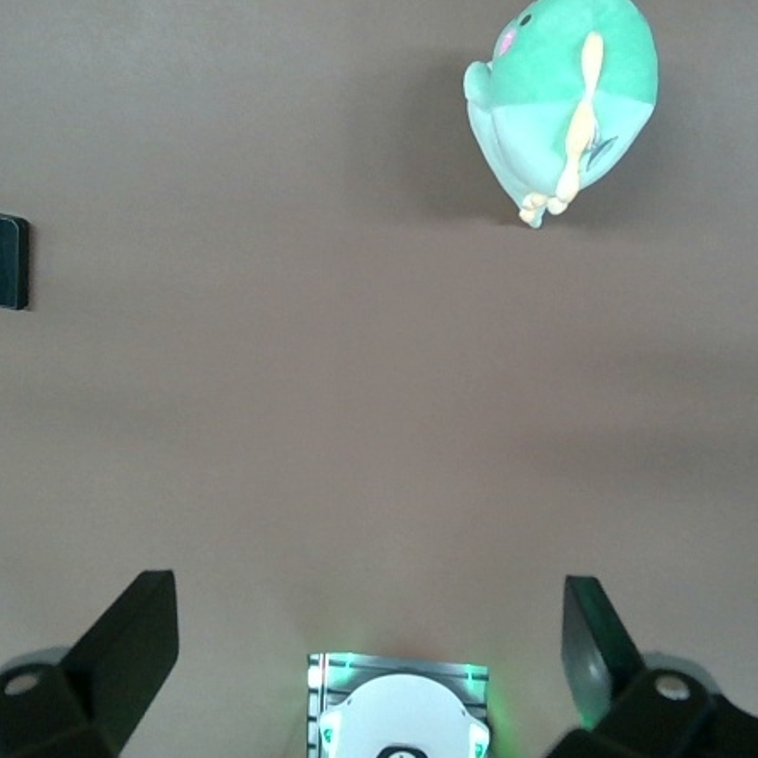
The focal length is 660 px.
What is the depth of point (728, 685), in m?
0.70
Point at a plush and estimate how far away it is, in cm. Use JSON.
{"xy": [564, 94], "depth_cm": 37.9}
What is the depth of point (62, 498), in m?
0.67
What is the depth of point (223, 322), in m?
0.61
